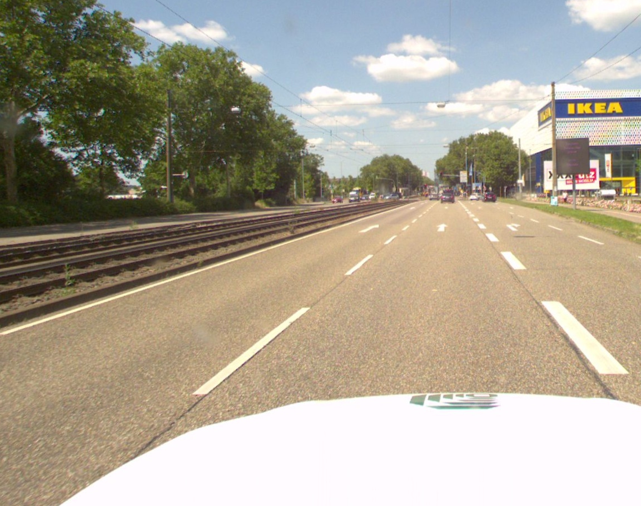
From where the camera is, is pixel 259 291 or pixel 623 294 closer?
pixel 623 294

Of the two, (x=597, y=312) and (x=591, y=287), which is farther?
(x=591, y=287)

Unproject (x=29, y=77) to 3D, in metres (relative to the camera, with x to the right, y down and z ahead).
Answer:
(-13.99, -8.86, 30.30)

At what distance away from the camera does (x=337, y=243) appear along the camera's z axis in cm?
1677

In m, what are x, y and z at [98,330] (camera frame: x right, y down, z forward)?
(-2.41, 0.82, 7.10)

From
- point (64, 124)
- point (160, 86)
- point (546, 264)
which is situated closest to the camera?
point (546, 264)

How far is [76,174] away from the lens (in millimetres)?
47421

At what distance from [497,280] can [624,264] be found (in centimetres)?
336

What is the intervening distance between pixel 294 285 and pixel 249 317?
2158mm

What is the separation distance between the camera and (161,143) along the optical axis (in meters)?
57.5

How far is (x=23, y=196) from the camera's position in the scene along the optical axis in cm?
3757

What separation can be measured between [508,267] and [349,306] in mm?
4114

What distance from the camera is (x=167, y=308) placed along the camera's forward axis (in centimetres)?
822

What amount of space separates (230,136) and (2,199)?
26.7 meters

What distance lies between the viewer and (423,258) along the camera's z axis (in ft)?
39.6

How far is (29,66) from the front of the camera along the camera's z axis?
1204 inches

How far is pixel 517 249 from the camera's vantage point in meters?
13.1

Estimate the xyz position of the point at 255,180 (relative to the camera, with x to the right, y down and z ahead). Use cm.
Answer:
(-844, -1041, 8071)

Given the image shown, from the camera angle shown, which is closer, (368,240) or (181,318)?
(181,318)

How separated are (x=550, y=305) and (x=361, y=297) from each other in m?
2.72

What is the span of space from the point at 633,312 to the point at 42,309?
759 cm

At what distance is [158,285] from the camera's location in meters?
10.1

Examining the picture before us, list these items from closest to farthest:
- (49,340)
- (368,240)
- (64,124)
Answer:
(49,340) < (368,240) < (64,124)
